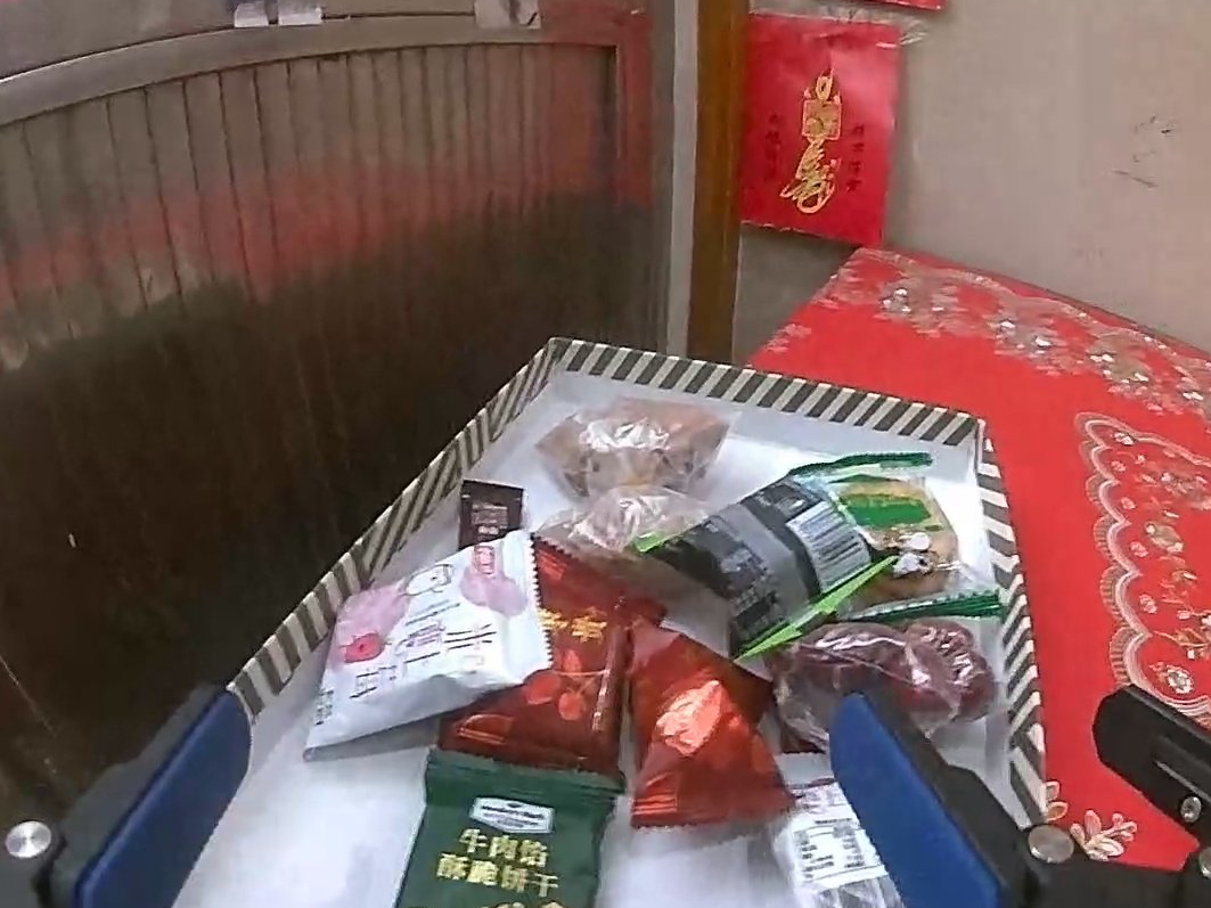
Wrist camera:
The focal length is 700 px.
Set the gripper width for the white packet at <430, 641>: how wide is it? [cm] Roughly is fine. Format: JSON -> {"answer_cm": 7}
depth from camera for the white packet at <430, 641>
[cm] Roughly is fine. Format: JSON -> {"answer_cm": 19}
